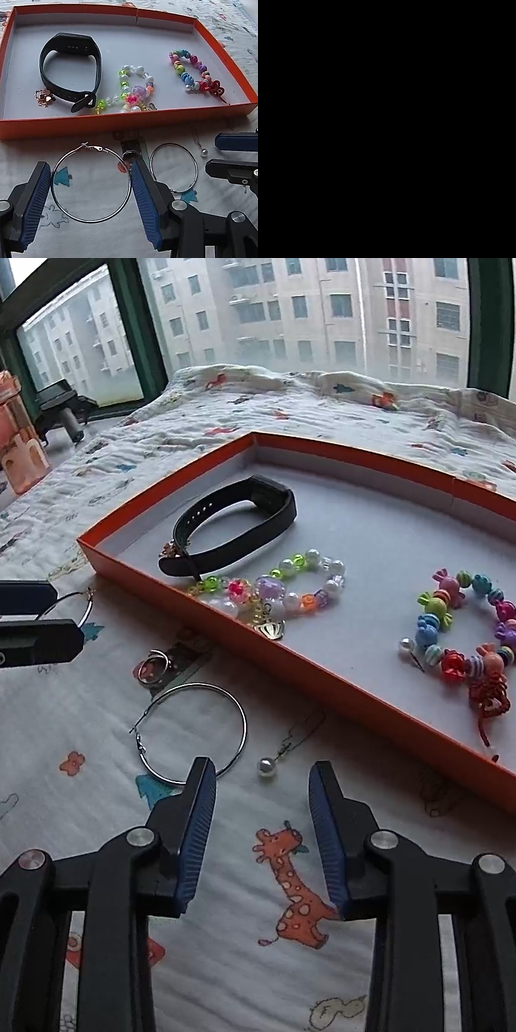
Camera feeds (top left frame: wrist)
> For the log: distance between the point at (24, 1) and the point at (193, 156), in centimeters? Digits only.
34.3
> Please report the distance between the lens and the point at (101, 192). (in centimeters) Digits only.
15.4
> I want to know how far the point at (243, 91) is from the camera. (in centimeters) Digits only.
25.9
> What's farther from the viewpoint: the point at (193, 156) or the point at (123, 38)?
point at (123, 38)
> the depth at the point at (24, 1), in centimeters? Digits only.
26.8
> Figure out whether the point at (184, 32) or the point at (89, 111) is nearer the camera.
point at (89, 111)
